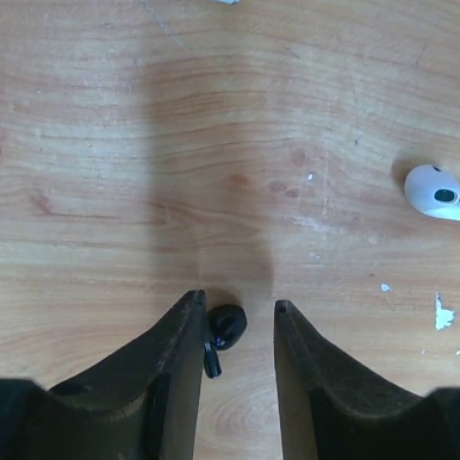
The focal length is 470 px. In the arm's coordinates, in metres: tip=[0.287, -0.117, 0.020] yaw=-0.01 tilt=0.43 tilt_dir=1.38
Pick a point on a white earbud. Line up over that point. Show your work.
White earbud: pixel (434, 190)
Spot straight below the gripper: (234, 288)
Offset right in the image ≈ 0.055 m
Offset up in the image ≈ 0.041 m
Image right, in the arm's axes = (cos(yaw), sin(yaw)) = (cos(-0.01), sin(-0.01)) = (1.000, -0.010)
Image up, in the arm's axes = (-sin(yaw), cos(yaw)) = (0.010, 1.000)
Move = offset right × image right + offset up × image up = 0.055 × (1.000, -0.010) + 0.041 × (0.010, 1.000) = (0.055, 0.040) m
New position = tip + move = (0.287, -0.117) + (0.055, 0.040) = (0.342, -0.077) m
Length of the move = √(0.055² + 0.040²) = 0.068 m
Lined up to begin with (within 0.02 m)? 0.068 ≥ 0.02, so no
